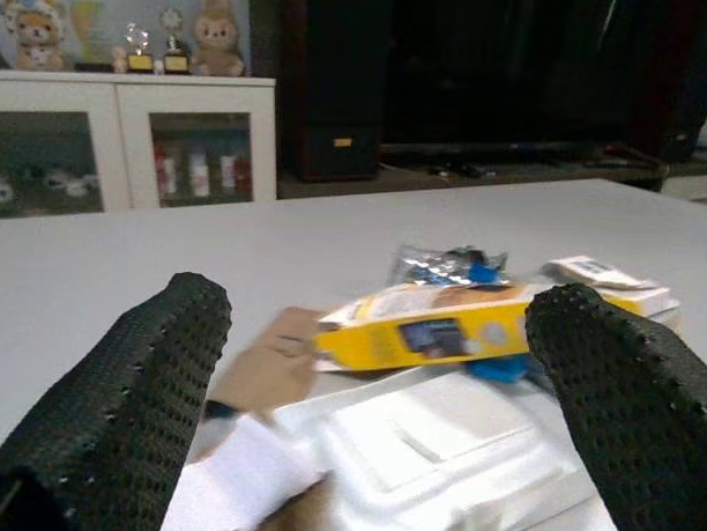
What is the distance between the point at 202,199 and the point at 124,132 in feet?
0.770

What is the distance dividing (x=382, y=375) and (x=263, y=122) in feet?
3.042

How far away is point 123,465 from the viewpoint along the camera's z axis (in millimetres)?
61

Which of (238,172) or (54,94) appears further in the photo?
(238,172)

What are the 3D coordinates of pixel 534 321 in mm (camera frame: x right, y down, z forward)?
(39, 12, 102)

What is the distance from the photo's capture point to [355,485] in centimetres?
21.0

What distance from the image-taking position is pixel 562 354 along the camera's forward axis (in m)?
0.092

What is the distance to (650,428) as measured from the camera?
0.223 feet

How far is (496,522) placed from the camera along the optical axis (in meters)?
0.211

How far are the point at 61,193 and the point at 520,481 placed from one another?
3.706 feet

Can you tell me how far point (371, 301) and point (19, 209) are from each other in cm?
103.9

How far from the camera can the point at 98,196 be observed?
1.063m

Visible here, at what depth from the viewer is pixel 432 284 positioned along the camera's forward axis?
1.293 ft

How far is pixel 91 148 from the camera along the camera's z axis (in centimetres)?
101.7

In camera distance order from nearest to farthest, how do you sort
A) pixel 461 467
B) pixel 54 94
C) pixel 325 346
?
pixel 461 467 → pixel 325 346 → pixel 54 94

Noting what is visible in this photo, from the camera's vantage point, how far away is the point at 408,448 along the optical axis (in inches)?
9.10

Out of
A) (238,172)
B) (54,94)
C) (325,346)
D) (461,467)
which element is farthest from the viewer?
(238,172)

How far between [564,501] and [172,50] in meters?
1.347

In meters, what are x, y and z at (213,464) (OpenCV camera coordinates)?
(-0.070, 0.099, 0.233)

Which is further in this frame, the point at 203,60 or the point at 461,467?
the point at 203,60

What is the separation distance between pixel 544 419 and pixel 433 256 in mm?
190

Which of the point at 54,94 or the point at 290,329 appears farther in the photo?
the point at 54,94

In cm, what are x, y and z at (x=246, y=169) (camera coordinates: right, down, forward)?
(-27.1, -24.2, 118.0)
